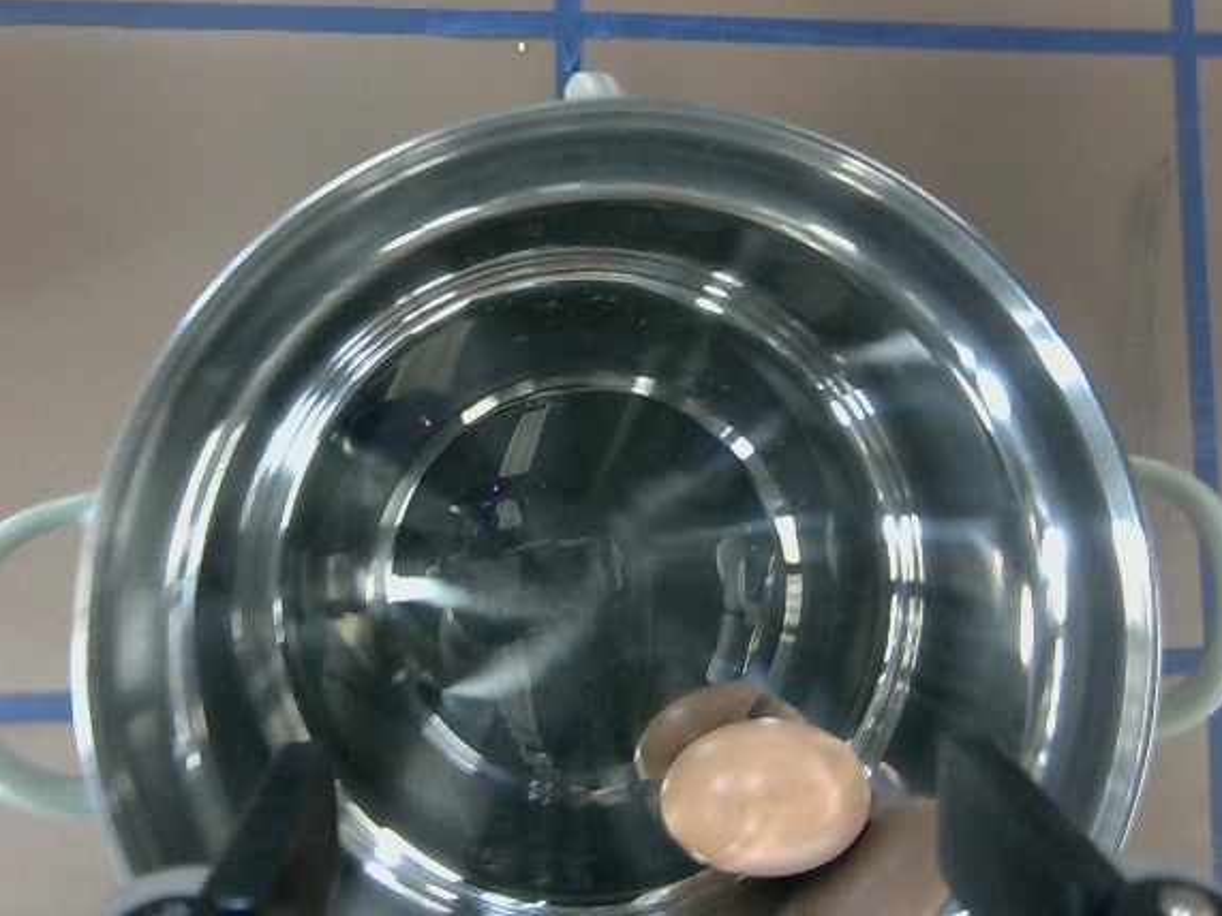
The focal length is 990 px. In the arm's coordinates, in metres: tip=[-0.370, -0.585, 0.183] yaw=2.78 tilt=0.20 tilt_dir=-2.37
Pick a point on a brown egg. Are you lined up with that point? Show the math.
Brown egg: at (767, 797)
Going straight down, the gripper lands at: (552, 629)
Gap right in the picture ≈ 0.053 m
Gap up in the picture ≈ -0.039 m
Picture right, in the arm's axes = (cos(yaw), sin(yaw)) = (cos(2.78), sin(2.78)) = (-0.935, 0.354)
Picture up, in the arm's axes = (-sin(yaw), cos(yaw)) = (-0.354, -0.935)
Move = gap right * picture right + gap up * picture up = 0.053 * (-0.935, 0.354) + (-0.039) * (-0.354, -0.935) = (-0.036, 0.055) m
Goal = tip + move = (-0.370, -0.585) + (-0.036, 0.055) = (-0.406, -0.530) m
Distance to move = sqrt((-0.036)^2 + 0.055^2) = 0.066 m
Lined up (within 0.02 m)? 0.066 >= 0.02, so no
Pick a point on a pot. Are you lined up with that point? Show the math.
Pot: at (604, 407)
Going straight down, the gripper lands at: (552, 629)
Gap right in the picture ≈ 0.016 m
Gap up in the picture ≈ 0.068 m
Picture right, in the arm's axes = (cos(yaw), sin(yaw)) = (cos(2.78), sin(2.78)) = (-0.935, 0.354)
Picture up, in the arm's axes = (-sin(yaw), cos(yaw)) = (-0.354, -0.935)
Move = gap right * picture right + gap up * picture up = 0.016 * (-0.935, 0.354) + 0.068 * (-0.354, -0.935) = (-0.039, -0.058) m
Goal = tip + move = (-0.370, -0.585) + (-0.039, -0.058) = (-0.409, -0.643) m
Distance to move = sqrt((-0.039)^2 + (-0.058)^2) = 0.070 m
Lined up (within 0.02 m)? 0.070 >= 0.02, so no
